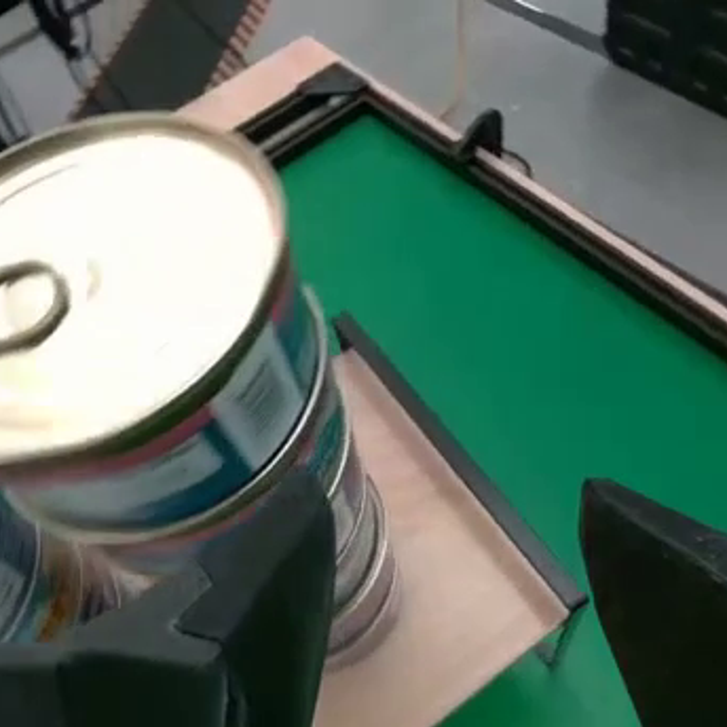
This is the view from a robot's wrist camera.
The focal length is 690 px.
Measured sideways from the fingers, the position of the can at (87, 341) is 7 cm to the left.
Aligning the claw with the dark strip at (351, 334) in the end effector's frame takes 4 cm to the left and 6 cm down.
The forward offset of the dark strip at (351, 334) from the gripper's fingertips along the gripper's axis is 28 cm.
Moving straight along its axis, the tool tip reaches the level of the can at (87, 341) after 3 cm.
